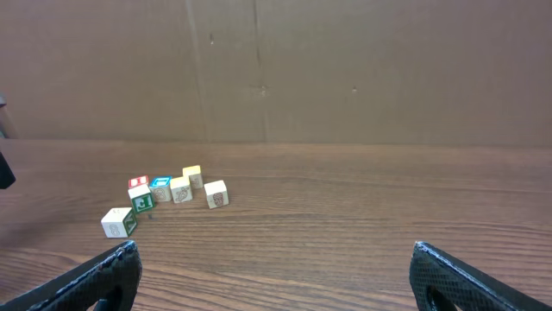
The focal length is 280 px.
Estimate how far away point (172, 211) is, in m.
0.440
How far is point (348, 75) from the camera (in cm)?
56.1
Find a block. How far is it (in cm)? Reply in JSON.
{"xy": [119, 223], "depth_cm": 37.8}
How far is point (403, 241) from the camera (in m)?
0.348
